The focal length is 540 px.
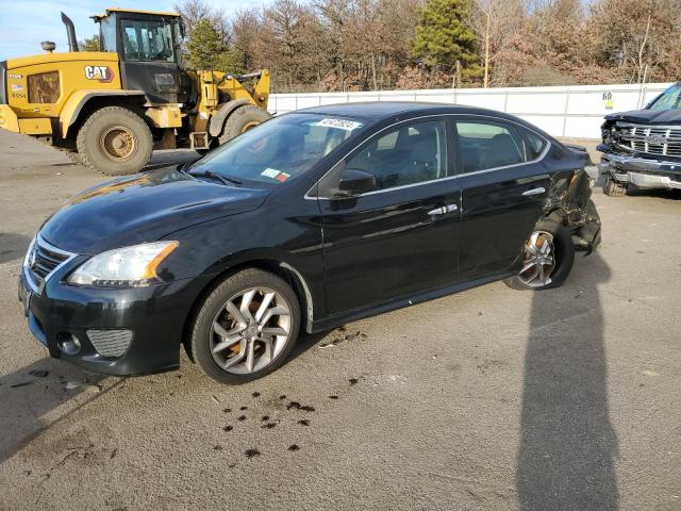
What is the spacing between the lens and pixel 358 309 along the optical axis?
363 centimetres

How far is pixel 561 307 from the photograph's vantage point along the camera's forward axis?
451 cm

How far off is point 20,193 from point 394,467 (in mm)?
9271

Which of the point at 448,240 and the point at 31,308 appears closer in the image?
the point at 31,308

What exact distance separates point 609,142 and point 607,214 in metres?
1.65

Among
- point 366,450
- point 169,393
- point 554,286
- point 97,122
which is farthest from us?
point 97,122

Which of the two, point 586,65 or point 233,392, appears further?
point 586,65

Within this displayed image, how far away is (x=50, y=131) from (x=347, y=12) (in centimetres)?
3870

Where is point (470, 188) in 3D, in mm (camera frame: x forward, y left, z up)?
(3980, -952, 486)

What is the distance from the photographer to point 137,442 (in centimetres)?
274

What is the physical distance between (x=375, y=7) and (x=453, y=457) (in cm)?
4706

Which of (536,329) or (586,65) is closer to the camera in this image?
(536,329)

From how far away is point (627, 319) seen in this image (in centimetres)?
427

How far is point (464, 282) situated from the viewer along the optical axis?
4168 mm

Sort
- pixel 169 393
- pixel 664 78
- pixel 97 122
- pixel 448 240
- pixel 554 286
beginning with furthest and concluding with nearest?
pixel 664 78 > pixel 97 122 > pixel 554 286 > pixel 448 240 > pixel 169 393

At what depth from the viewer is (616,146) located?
345 inches

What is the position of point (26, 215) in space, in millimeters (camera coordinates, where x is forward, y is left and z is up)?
(7680, 4431, 562)

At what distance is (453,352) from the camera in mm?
3713

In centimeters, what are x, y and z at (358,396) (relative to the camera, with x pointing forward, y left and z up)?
(318, -10, -82)

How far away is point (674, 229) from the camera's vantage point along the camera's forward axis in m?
7.12

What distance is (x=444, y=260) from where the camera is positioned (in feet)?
13.0

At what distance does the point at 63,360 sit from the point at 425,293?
236cm

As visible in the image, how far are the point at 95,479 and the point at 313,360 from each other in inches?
58.7
